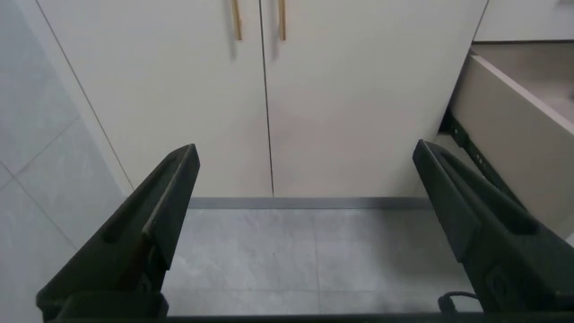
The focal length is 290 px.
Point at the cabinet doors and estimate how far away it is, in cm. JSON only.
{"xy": [269, 99], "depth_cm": 65.1}
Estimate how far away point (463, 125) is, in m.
0.637
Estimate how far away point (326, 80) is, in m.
0.620
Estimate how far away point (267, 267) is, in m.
0.839
